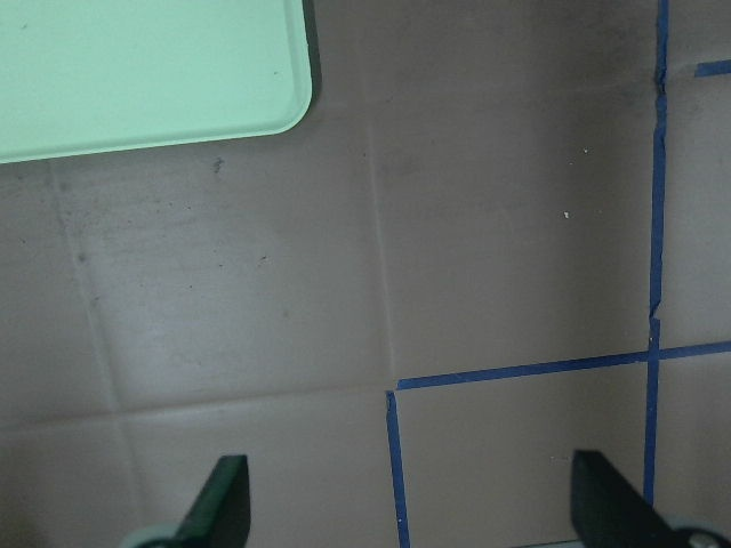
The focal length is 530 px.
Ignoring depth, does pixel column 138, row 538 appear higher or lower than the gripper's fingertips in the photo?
lower
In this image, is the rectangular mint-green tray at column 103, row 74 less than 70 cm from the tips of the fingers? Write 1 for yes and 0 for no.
1
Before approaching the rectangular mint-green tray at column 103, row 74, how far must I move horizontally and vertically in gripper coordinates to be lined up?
left 21.1 cm; up 18.2 cm
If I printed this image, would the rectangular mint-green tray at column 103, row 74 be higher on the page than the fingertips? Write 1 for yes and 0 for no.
1
